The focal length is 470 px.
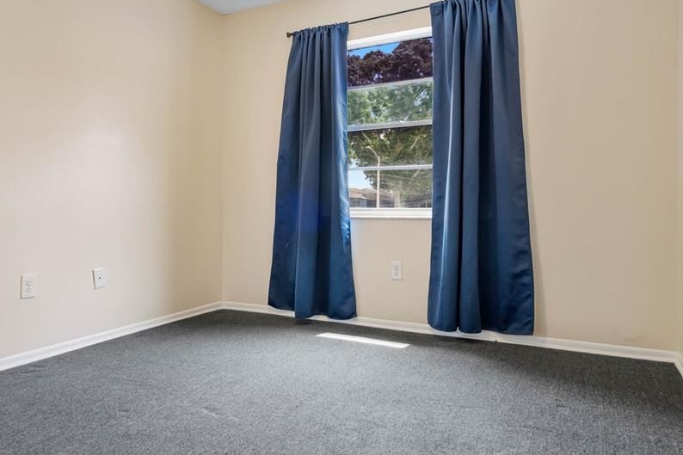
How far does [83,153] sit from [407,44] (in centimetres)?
217

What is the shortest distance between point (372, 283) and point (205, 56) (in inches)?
83.1

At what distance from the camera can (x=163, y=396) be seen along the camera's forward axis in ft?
6.13

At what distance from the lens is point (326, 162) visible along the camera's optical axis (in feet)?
10.6

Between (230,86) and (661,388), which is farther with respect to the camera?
(230,86)

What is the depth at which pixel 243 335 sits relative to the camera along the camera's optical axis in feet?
9.45

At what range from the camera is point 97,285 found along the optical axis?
8.72 ft

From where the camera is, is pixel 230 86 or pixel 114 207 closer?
pixel 114 207

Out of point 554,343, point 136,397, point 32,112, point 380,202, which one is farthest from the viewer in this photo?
point 380,202

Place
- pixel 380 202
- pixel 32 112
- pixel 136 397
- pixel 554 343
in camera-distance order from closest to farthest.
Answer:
pixel 136 397 → pixel 32 112 → pixel 554 343 → pixel 380 202

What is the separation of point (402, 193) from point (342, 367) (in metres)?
1.35

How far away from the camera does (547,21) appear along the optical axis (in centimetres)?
274

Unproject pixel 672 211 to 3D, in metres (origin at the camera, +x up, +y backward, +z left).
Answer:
(0.09, -2.55, -1.67)

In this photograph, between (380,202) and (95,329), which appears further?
(380,202)

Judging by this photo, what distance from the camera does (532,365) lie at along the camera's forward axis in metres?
2.42

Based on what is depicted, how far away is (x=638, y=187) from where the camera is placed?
2.59 m

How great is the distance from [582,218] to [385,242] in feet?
3.71

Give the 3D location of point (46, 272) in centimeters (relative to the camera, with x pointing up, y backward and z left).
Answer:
(-23, -236, 155)

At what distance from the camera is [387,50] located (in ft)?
10.6

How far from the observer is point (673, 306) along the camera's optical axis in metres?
2.56

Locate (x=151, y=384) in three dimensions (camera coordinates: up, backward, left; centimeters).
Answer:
(-67, -200, 82)

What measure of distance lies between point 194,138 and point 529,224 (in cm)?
232

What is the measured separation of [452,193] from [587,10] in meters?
1.22
